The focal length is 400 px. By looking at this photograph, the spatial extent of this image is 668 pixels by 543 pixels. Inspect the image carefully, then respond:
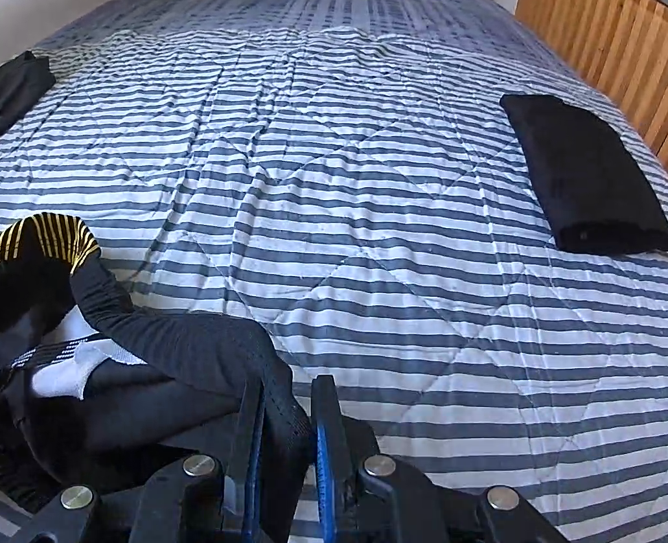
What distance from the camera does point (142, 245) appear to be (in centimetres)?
30.2

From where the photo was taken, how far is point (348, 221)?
13.04 inches

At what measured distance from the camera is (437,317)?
279mm

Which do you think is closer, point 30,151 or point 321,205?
point 321,205

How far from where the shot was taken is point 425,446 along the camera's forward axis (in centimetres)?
22.2

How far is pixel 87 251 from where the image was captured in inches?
8.72

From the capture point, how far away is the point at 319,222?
12.95 inches

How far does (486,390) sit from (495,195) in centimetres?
20.4

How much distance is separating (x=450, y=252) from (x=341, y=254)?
0.299ft

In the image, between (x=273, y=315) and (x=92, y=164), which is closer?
(x=273, y=315)

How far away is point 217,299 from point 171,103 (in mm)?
314

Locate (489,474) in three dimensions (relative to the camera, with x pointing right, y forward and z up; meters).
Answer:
(0.099, 0.211, -0.123)

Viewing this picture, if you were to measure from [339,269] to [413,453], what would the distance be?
14.3 cm

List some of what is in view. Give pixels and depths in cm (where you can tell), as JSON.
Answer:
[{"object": "garment", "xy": [184, 348]}, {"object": "folded black cloth", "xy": [586, 173], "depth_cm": 35.5}]

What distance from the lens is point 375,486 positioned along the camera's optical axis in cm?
7.0

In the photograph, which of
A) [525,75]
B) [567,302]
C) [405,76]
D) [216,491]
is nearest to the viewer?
[216,491]

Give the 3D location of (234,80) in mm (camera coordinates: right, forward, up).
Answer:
(-128, 489, 261)

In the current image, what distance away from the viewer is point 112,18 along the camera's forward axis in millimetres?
797
